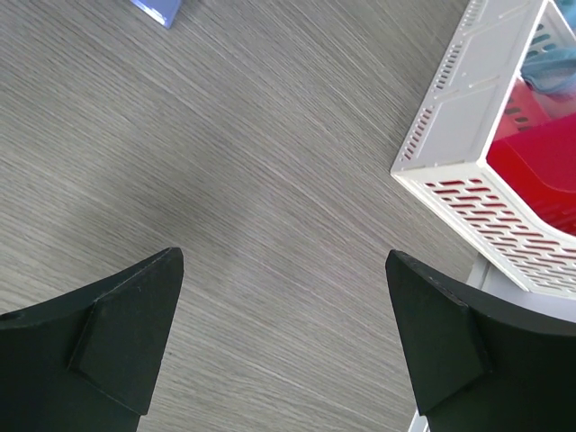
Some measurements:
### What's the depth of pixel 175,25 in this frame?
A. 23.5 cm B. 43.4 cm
A.

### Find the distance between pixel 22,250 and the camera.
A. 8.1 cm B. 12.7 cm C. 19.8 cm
C.

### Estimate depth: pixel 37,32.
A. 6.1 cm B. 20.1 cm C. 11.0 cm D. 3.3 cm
B.

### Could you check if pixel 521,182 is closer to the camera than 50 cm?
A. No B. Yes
B.

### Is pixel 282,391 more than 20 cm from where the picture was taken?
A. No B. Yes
B.

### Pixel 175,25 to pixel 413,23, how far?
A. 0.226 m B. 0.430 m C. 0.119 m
A.

